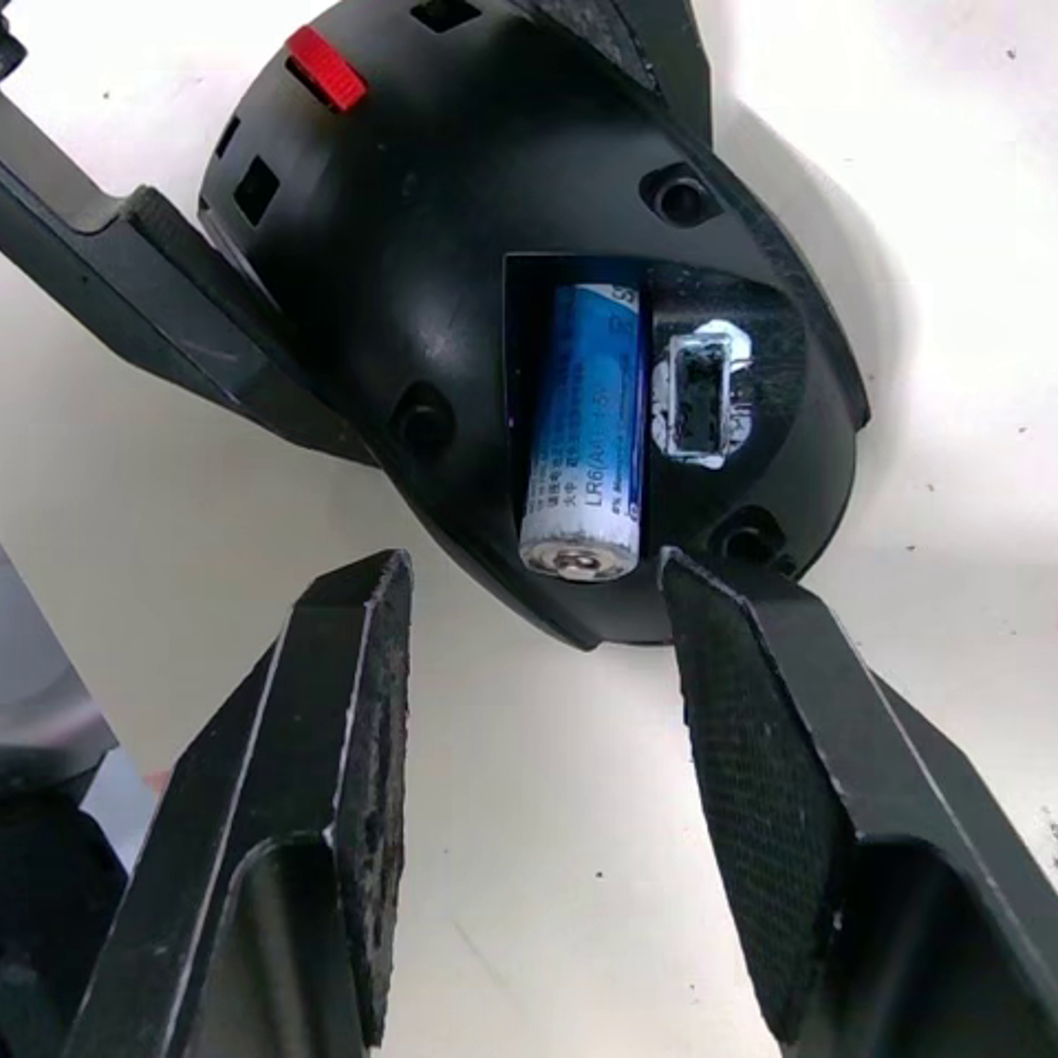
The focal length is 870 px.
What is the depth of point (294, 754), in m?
0.063
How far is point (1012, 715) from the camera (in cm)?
11.2
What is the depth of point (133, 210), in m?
0.104
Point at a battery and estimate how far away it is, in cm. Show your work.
Position in the image: (580, 530)
Edges: (578, 581), (591, 286)
Span in the image = √((591 - 578)² + (581 - 286)²) = 295 px
Physical span ≈ 3.7 cm
Depth = focal length × physical span / span in the image = 870 × 3.7 / 295 = 10.9 cm
